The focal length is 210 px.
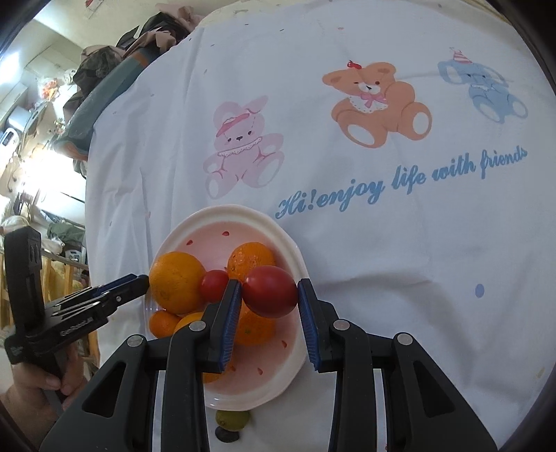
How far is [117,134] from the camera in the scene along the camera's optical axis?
345 mm

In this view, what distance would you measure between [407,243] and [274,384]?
0.478ft

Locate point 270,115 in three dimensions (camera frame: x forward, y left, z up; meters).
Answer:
(0.233, -0.001, 0.141)

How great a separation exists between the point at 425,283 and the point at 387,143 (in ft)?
0.397

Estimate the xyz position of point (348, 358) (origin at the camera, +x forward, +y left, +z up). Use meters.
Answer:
(0.057, -0.025, -0.041)

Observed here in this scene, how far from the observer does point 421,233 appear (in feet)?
0.422

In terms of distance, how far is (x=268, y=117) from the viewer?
0.234 metres

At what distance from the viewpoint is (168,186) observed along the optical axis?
0.915 feet

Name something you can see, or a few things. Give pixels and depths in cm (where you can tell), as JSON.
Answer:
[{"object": "blue elephant", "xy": [483, 90]}, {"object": "white cloth", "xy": [348, 261], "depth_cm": 15.2}, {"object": "orange bear", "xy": [375, 104], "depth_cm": 17.1}, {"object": "pink rabbit", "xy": [243, 146], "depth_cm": 24.2}]

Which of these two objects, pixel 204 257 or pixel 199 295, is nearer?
pixel 199 295

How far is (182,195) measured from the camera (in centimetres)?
26.2

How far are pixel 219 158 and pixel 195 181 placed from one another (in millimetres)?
43

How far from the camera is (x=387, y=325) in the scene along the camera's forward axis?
4.90 inches

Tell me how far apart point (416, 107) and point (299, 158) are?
137 millimetres

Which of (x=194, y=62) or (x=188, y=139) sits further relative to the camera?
(x=194, y=62)

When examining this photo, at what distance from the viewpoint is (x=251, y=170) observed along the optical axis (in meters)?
0.226

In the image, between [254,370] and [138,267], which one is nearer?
[254,370]

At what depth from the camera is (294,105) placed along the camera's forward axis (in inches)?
8.64
